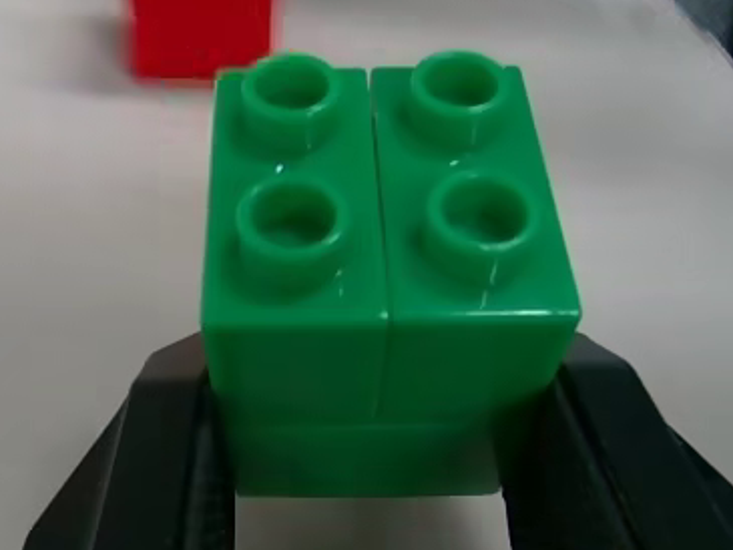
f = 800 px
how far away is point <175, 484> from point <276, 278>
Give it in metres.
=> Roughly 0.020m in a straight line.
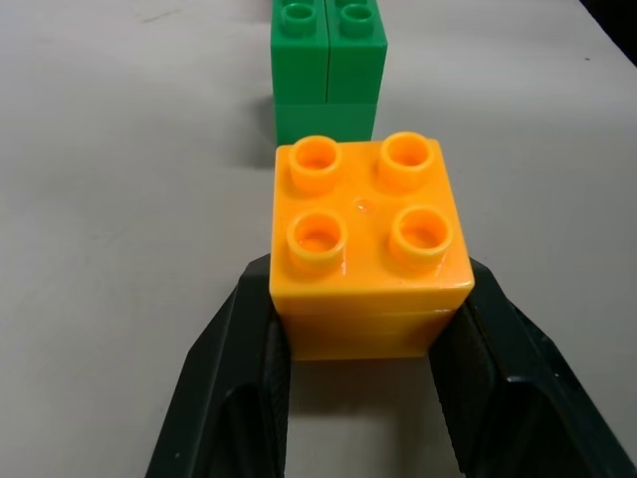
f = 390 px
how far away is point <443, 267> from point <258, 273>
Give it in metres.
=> Roughly 0.038m in a straight line.
